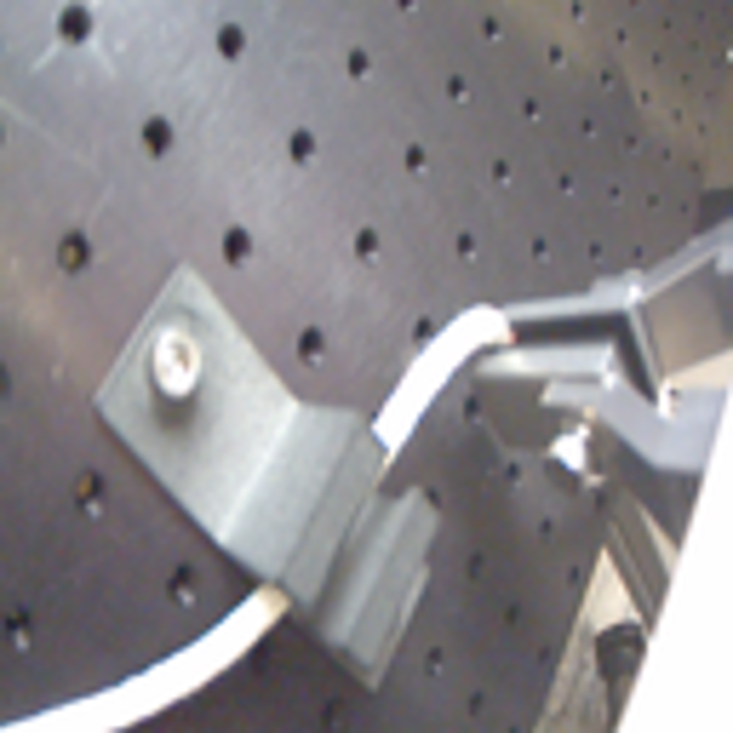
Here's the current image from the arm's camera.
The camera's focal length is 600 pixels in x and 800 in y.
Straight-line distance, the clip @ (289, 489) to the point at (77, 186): 0.061 metres.
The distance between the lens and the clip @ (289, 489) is 0.115 metres.
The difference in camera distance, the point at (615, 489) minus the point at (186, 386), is 0.111 metres.
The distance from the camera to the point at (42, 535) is 0.101 metres.
